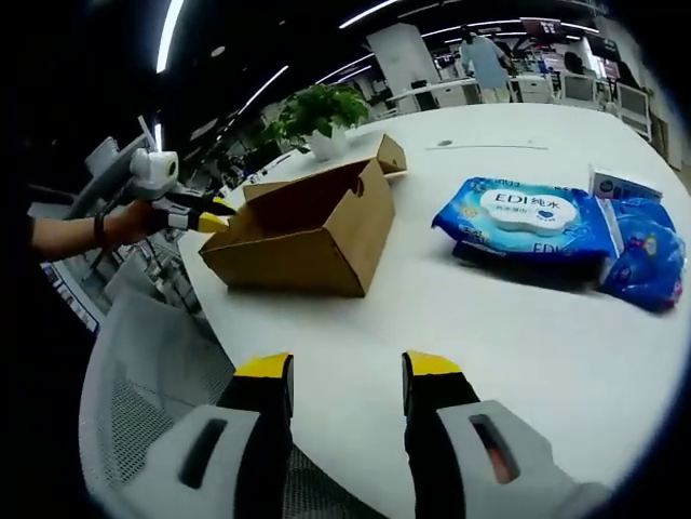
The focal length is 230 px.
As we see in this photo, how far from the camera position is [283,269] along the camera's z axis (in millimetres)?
252

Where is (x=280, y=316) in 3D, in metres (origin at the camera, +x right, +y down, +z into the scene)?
(-0.082, 0.075, 0.268)

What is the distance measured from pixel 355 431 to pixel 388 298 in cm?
12.9

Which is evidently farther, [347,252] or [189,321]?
[189,321]

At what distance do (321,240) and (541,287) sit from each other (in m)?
0.203

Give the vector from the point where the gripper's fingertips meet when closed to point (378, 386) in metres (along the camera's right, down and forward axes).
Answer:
(0.014, 0.047, 0.028)

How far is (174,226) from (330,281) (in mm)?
251

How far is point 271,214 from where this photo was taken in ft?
1.381

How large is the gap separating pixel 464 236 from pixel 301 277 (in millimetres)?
175

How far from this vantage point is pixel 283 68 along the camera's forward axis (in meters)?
3.939

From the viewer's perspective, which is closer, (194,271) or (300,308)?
(300,308)

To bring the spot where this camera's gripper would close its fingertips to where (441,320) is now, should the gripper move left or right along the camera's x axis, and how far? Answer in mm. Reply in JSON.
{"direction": "right", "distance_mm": 68}

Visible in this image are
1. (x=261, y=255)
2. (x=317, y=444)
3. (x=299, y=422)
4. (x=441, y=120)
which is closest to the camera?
(x=317, y=444)

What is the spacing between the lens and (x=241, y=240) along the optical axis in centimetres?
41.2

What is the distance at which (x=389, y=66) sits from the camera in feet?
12.854

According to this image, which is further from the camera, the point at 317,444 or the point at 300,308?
the point at 300,308

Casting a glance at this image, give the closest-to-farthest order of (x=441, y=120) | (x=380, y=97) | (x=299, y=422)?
(x=299, y=422)
(x=441, y=120)
(x=380, y=97)

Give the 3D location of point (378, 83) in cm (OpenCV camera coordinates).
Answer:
(80.9, -437.5, 456.2)

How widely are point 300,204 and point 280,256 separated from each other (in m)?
0.168

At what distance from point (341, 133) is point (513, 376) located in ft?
2.781

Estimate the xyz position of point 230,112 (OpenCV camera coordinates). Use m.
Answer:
(-2.909, -3.574, 4.345)

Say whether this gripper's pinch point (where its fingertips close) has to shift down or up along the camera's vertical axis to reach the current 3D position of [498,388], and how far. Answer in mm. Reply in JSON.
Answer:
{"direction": "down", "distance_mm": 37}

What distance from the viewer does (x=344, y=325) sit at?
21.7cm

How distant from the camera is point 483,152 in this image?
0.360 m

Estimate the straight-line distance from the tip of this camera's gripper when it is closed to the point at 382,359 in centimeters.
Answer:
5.7

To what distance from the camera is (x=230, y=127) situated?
4.550 m

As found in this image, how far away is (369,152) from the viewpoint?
0.641m
